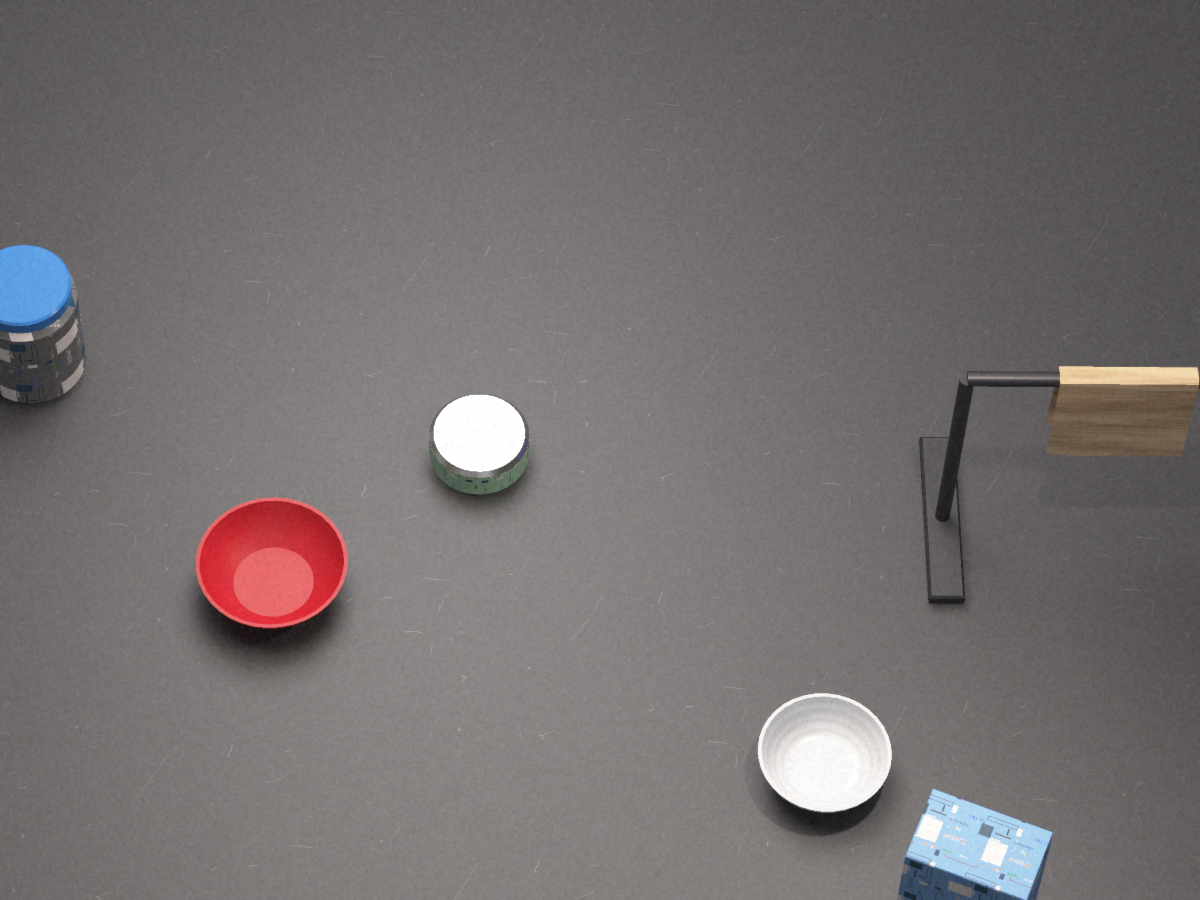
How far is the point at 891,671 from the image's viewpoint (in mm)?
3395

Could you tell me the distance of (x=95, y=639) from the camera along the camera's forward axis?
11.132ft

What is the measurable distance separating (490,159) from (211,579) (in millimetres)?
505

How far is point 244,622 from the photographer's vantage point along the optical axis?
336.3cm

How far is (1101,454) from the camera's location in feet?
11.03

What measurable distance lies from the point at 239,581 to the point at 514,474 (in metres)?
0.25

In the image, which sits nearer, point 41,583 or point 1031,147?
point 41,583

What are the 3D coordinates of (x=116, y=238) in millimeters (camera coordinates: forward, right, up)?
(3611, -425, 186)

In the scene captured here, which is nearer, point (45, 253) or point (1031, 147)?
point (45, 253)

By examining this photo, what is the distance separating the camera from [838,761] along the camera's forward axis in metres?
3.34

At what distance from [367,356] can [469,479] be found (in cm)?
17.0

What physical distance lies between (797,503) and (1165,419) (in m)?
0.34

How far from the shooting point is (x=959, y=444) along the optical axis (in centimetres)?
335.9

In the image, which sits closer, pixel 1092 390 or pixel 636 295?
pixel 1092 390

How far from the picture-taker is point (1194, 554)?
346.3cm

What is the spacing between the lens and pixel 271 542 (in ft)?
11.28

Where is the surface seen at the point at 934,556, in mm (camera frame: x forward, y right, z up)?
(3442, 280, -89)
